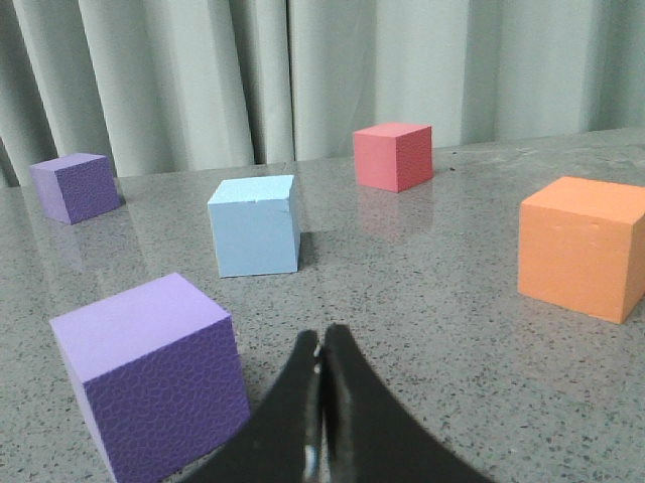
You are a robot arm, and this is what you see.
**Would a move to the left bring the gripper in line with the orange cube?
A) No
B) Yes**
A)

